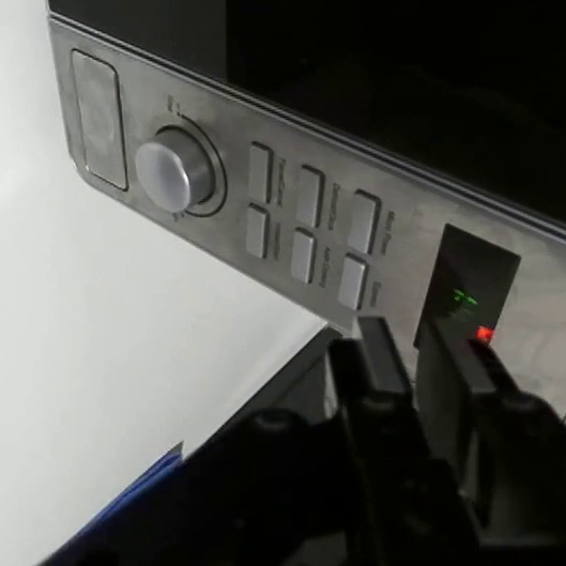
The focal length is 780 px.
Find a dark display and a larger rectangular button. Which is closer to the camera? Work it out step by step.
Dark display: pixel (472, 274), depth ≈ 22.7 cm
Larger rectangular button: pixel (96, 121), depth ≈ 30.9 cm
Depths: 22.7 < 30.9
Closer: dark display
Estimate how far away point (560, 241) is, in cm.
20.2
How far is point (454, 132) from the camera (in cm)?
20.6
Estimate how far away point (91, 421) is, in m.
0.464
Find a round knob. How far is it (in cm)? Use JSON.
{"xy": [177, 171], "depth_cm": 27.5}
